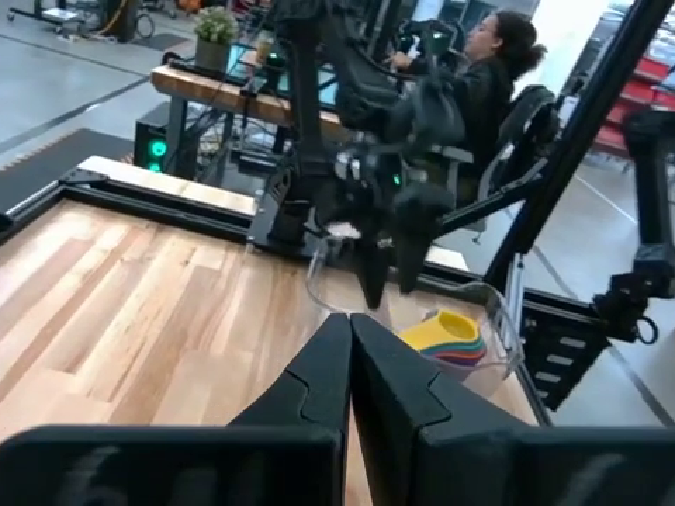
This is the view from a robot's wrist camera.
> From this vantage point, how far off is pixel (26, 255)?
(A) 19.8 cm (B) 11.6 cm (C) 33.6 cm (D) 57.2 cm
D
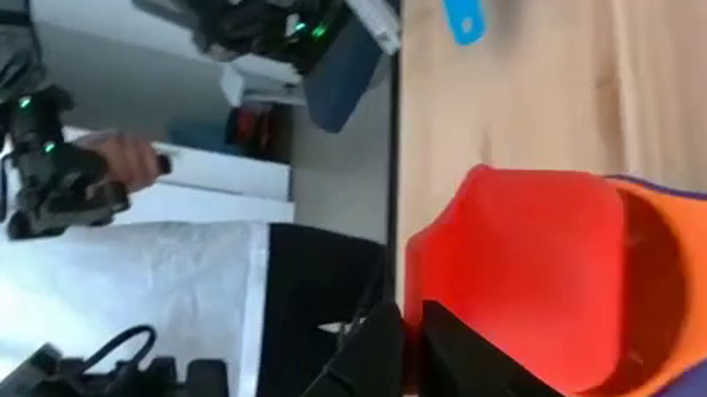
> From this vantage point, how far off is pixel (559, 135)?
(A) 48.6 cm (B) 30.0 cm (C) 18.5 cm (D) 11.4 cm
B
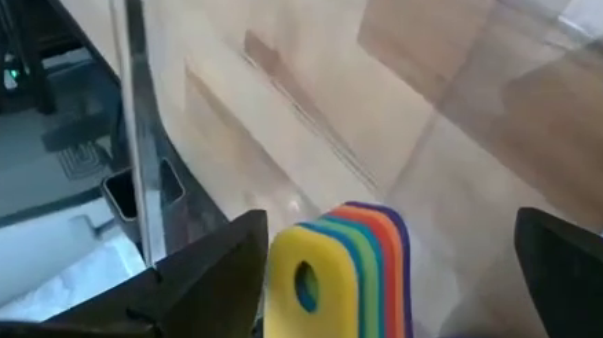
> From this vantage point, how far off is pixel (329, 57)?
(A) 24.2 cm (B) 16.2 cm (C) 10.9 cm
B
